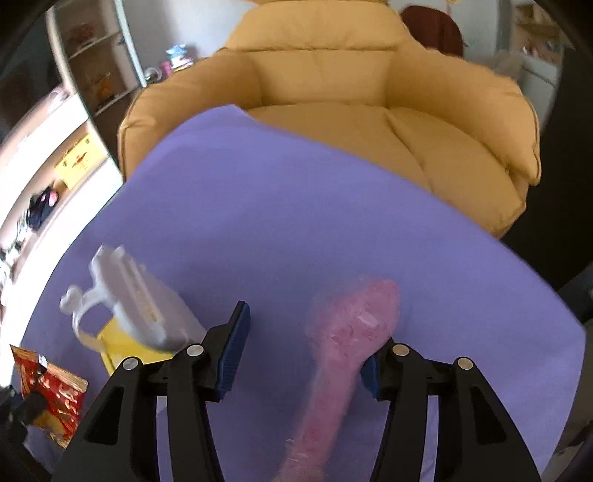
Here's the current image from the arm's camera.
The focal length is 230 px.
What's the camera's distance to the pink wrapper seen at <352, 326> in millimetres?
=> 88
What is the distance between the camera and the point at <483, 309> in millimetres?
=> 116
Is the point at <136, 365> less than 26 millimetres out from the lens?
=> No
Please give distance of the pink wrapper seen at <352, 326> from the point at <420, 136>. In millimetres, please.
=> 349
